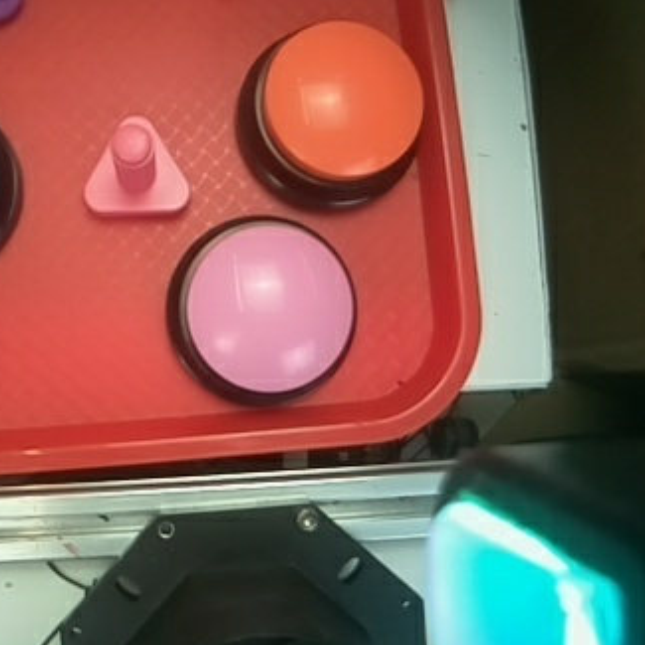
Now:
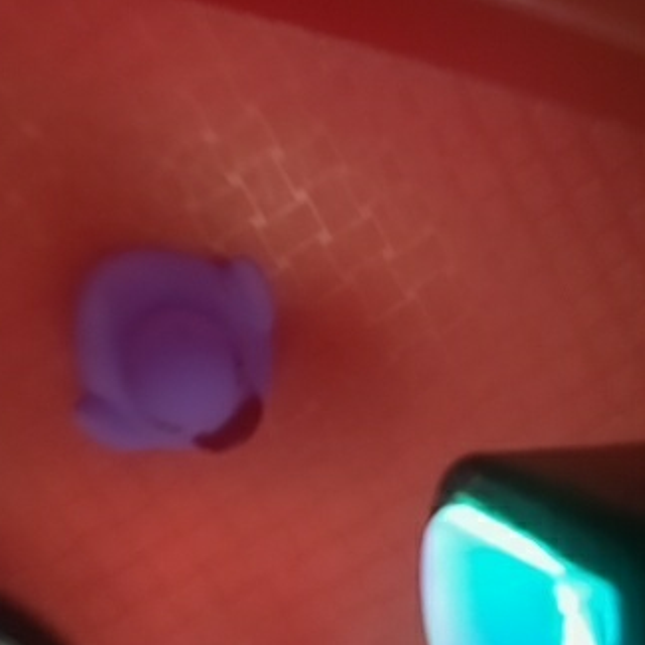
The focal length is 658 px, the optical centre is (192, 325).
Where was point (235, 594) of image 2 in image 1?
[45, 79]
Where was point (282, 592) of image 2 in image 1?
[62, 73]
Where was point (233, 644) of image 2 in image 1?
[51, 99]
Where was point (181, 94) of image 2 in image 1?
out of view
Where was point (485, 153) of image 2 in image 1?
out of view
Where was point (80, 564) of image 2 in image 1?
out of view
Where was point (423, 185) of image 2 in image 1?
out of view
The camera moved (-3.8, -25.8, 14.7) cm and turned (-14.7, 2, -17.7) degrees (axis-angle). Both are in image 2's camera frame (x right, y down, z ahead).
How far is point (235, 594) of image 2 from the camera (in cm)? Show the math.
In image 1: (45, 79)
Lens distortion: small
With the camera's turn undone = (45, 79) rotated by (14.7, -2, 17.7) degrees = (120, -184)
Disparity in y = -184 - 594 = -778 px
Pixels from centre = -184 - 325 = -509 px
Depth = (focal length * move down - pixels from centre * move ahead) / disparity = (658 * (-25.8) - (-509) * 14.7) / (-778) = (-16976.4 - (-7482.3)) / (-778) = -9494.1 / (-778) = 12.2 cm
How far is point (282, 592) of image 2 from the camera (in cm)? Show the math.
In image 1: (62, 73)
Lens distortion: small
With the camera's turn undone = (62, 73) rotated by (14.7, -2, 17.7) degrees = (141, -185)
Disparity in y = -185 - 592 = -777 px
Pixels from centre = -185 - 325 = -510 px
Depth = (focal length * move down - pixels from centre * move ahead) / disparity = (658 * (-25.8) - (-510) * 14.7) / (-777) = (-16976.4 - (-7497)) / (-777) = -9479.4 / (-777) = 12.2 cm
